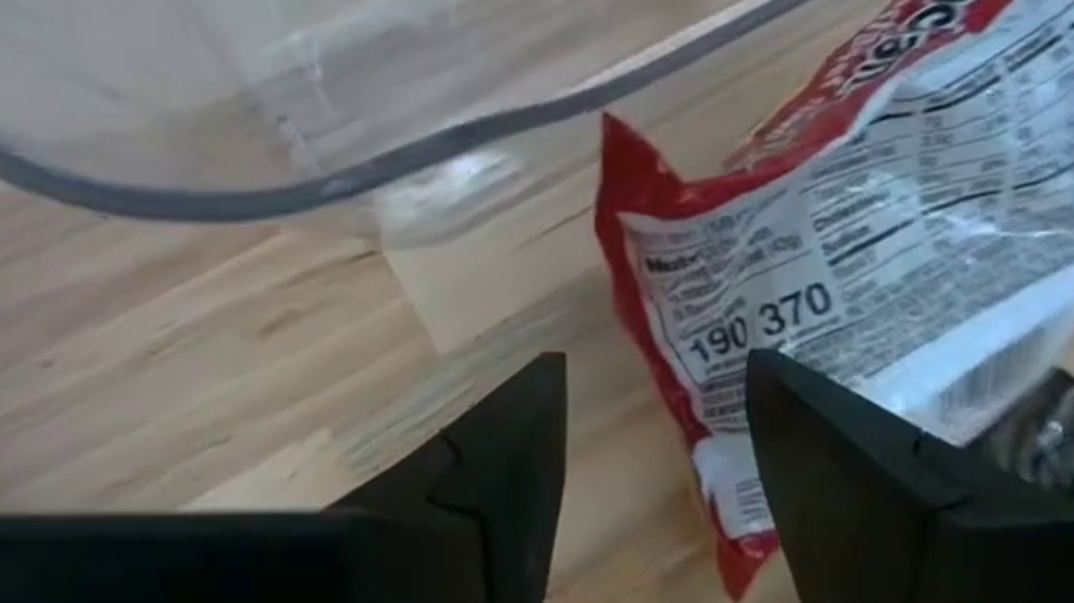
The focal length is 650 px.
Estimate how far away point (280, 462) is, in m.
0.14
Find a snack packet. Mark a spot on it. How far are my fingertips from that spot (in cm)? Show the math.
Where the fingertips would meet: at (667, 375), depth: about 11.0 cm
Snack packet: at (903, 242), depth: about 11.7 cm
Forward = object depth - fingertip depth = 11.7 - 11.0 = 0.7 cm
Right of the fingertips: about 4.4 cm
Down from the fingertips: about -2.3 cm
Straight-line distance = sqrt(forward^2 + right^2 + down^2) = sqrt(0.7^2 + 4.4^2 + (-2.3)^2) = 5.0 cm
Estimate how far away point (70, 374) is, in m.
0.14
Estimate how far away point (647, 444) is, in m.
0.16
